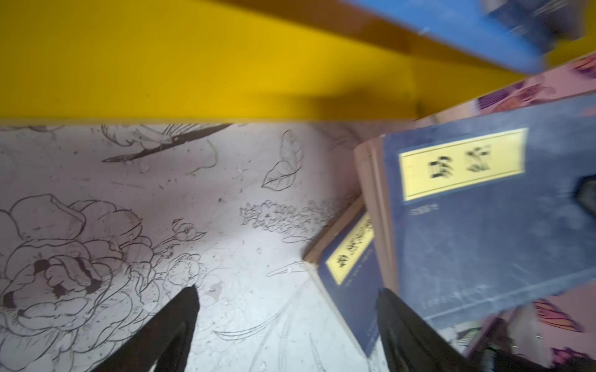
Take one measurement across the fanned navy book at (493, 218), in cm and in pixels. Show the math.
True span ≈ 13.3 cm
Edges: (473, 117), (512, 307)
Span in the image = √((512 - 473)² + (307 - 117)²) = 194 px
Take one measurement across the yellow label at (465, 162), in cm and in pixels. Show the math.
True span ≈ 3.0 cm
Edges: (460, 140), (470, 184)
Span in the image = √((470 - 460)² + (184 - 140)²) = 45 px
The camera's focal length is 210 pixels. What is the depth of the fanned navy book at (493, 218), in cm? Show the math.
Depth = focal length · true span / span in the image = 210 · 13.3 / 194 = 14.4 cm
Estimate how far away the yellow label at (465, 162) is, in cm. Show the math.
Depth = focal length · true span / span in the image = 210 · 3.0 / 45 = 14.0 cm
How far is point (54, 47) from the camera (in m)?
0.13
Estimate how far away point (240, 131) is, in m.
0.20
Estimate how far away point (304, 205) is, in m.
0.22
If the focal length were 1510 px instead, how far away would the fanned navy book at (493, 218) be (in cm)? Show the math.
Depth = focal length · true span / span in the image = 1510 · 13.3 / 194 = 103.5 cm
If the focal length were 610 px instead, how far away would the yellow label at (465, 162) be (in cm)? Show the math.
Depth = focal length · true span / span in the image = 610 · 3.0 / 45 = 40.7 cm
